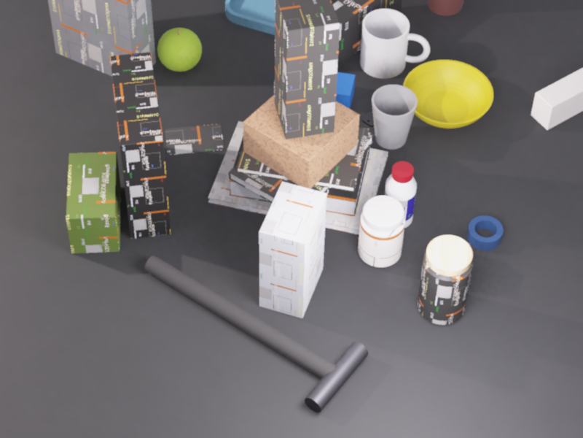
As seen in the photo, which lies farther from the camera: the spot at pixel (271,418) or the bowl at (450,93)? -> bowl at (450,93)
Which has the larger depth value, the hammer at (267,334) or the spot at pixel (68,33)? -> spot at pixel (68,33)
Camera distance of the box at (291,249)? Answer in metres. Leave out the unit. -> 1.86
What depth would a depth sensor at the camera report for the bottle at (402,188)? Answer in metres. Leave out the unit. -> 2.01
